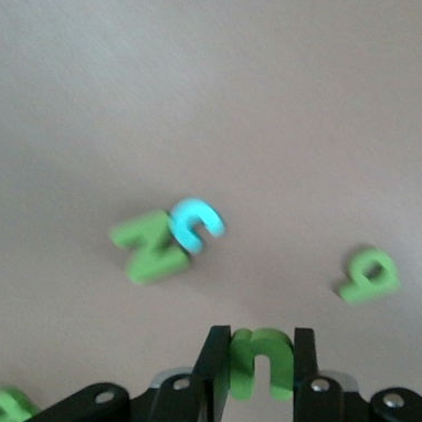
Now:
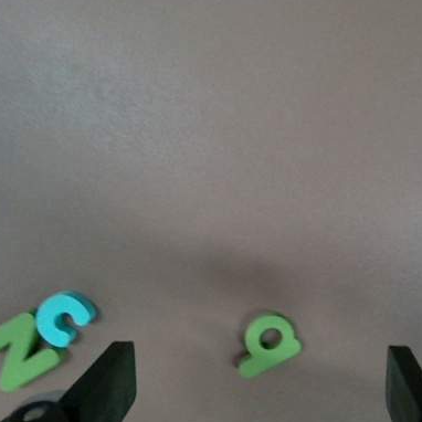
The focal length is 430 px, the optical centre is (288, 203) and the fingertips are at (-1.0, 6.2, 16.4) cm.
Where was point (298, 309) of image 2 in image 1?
[399, 252]
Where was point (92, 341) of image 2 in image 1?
[215, 252]
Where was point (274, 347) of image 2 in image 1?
[374, 280]
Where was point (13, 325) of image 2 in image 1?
[147, 218]
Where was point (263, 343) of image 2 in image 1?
[365, 275]
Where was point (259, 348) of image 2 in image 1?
[362, 279]
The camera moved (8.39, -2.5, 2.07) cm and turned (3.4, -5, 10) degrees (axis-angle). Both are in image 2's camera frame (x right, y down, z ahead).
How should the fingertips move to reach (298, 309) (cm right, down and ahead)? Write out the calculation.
Same point in image 1: (399, 252)
Lens distortion: small
Corrected for the turn = (399, 252) rotated by (-3.4, 5, -10) degrees = (450, 256)
Disparity in x = 450 - 298 = 152 px
Pixels from centre = 450 - 288 = 162 px
Depth = (focal length * move right - pixels from centre * move ahead) / disparity = (430 * 8.39 - 162 * 2.07) / 152 = (3607.7 - 335.34) / 152 = 3272.36 / 152 = 21.5 cm
Right of the camera = (x - centre x) * depth / focal length = (298 - 288) * 21.5 / 430 = 0.5 cm
Down from the camera = (y - centre y) * depth / focal length = (309 - 203) * 21.5 / 430 = 5.3 cm
From the fingertips = (right, down, depth) - fingertips = (0.5, 5.3, 21.5) - (-1.0, 6.2, 16.4) = (1.5, -0.9, 5.1) cm
Would closing now pinch that exact spot? no
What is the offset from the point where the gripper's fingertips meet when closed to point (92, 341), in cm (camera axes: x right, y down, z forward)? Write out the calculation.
Same point in image 1: (215, 252)
Lens distortion: small
Corrected for the turn = (215, 252) rotated by (-3.4, 5, -10) degrees = (264, 286)
Disparity in x = 264 - 92 = 172 px
Pixels from centre = 264 - 288 = -24 px
Depth = (focal length * move right - pixels from centre * move ahead) / disparity = (430 * 8.39 - (-24) * 2.07) / 172 = (3607.7 - (-49.68)) / 172 = 3657.38 / 172 = 21.3 cm
Right of the camera = (x - centre x) * depth / focal length = (92 - 288) * 21.3 / 430 = -9.7 cm
Down from the camera = (y - centre y) * depth / focal length = (341 - 203) * 21.3 / 430 = 6.8 cm
From the fingertips = (right, down, depth) - fingertips = (-9.7, 6.8, 21.3) - (-1.0, 6.2, 16.4) = (-8.7, 0.6, 4.9) cm
Would closing now pinch that exact spot? no
